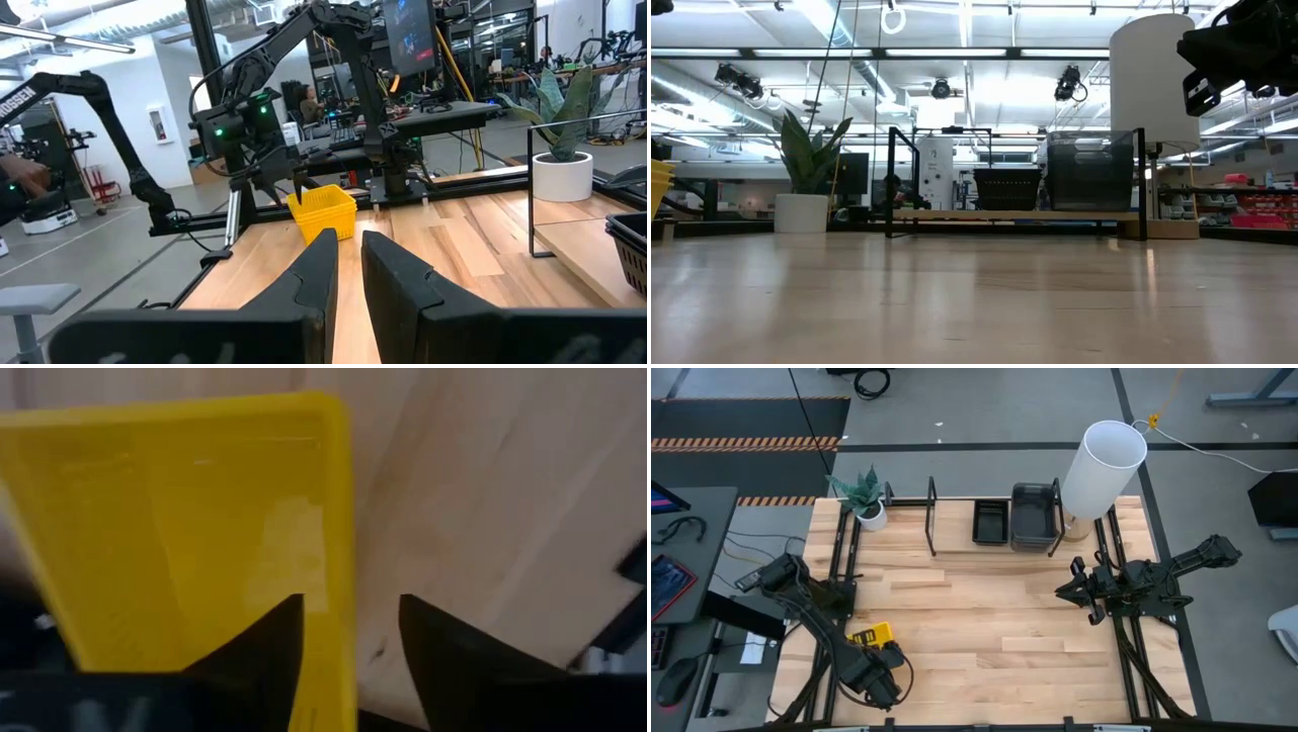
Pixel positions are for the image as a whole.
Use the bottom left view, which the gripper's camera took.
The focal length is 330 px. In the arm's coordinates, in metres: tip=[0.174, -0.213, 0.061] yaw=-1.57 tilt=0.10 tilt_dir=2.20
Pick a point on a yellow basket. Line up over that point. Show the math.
Yellow basket: pixel (193, 531)
Where the gripper would land: (355, 527)
Gap right in the picture ≈ -0.091 m
Gap up in the picture ≈ 0.000 m
Picture right, in the arm's axes = (cos(yaw), sin(yaw)) = (cos(-1.57), sin(-1.57)) = (0.001, -1.000)
Picture up, in the arm's axes = (-sin(yaw), cos(yaw)) = (1.000, 0.001)
Move = gap right · picture right + gap up · picture up = -0.091 · (0.001, -1.000) + 0.000 · (1.000, 0.001) = (0.000, 0.091) m
New position = tip + move = (0.174, -0.213) + (0.000, 0.091) = (0.174, -0.122) m
Distance to move = √(0.000² + 0.091²) = 0.091 m
Lined up before moving (within 0.02 m)? 0.091 ≥ 0.02, so no
